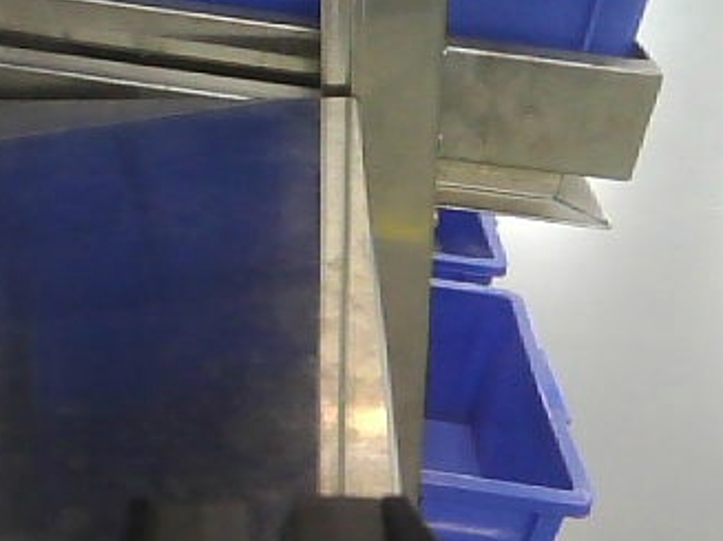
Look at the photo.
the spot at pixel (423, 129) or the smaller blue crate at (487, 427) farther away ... The smaller blue crate at (487, 427)
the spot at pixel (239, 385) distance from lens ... 13.1 inches
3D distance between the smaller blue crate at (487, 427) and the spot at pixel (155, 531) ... 48.1 inches
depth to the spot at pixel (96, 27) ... 22.4 inches
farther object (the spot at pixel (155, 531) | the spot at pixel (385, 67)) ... The spot at pixel (385, 67)
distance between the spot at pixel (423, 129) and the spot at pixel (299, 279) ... 7.8 inches
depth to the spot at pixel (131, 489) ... 11.5 inches
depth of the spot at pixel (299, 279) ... 15.1 inches
